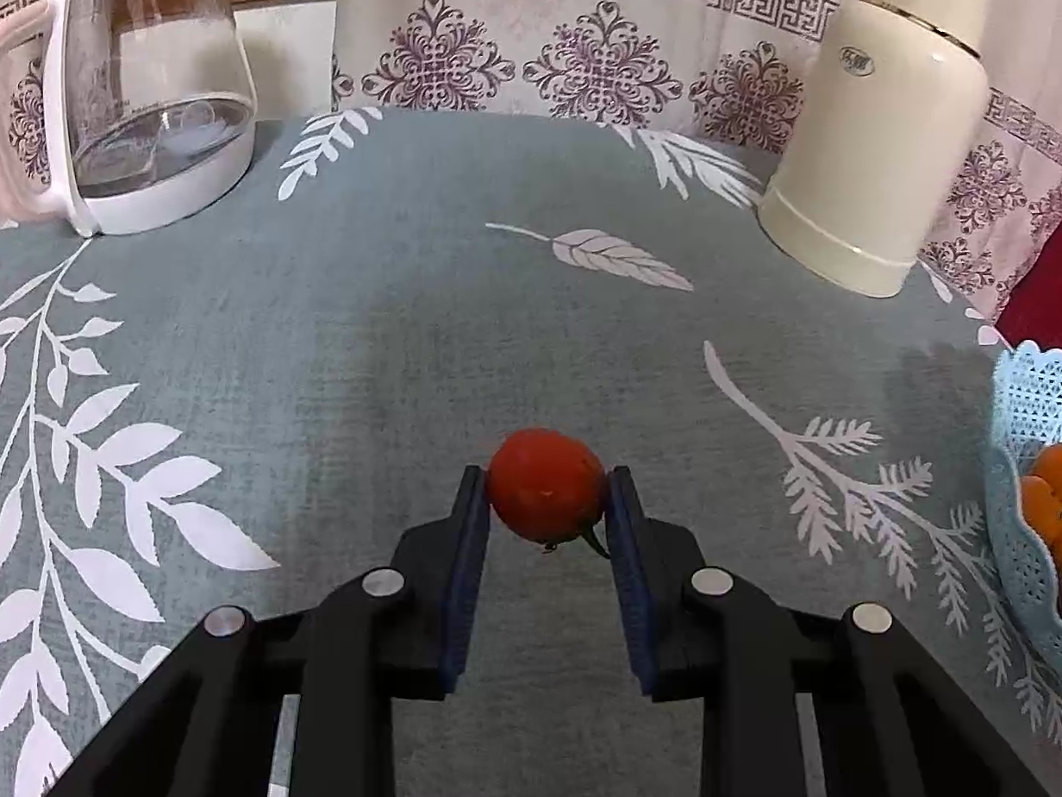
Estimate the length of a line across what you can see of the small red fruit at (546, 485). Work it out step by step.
Physical size ≈ 2.9 cm
Edges: (546, 429), (546, 551)
Apparent size = 551 - 429 = 122 px
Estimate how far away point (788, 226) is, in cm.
32.5
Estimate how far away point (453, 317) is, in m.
0.226
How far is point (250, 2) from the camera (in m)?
0.369
